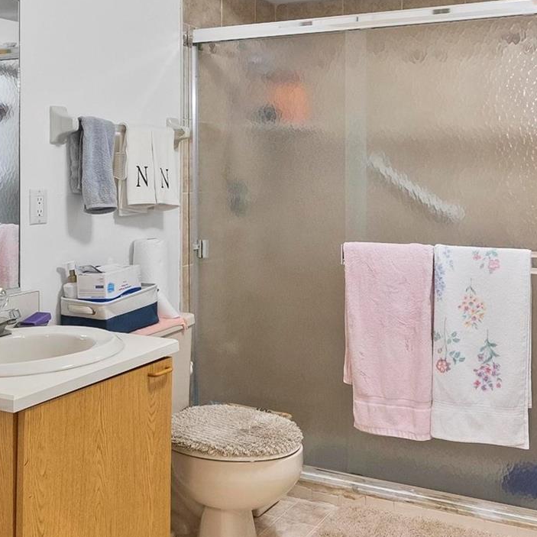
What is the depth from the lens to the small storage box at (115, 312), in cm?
232.8
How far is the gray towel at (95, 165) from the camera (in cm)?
235.6
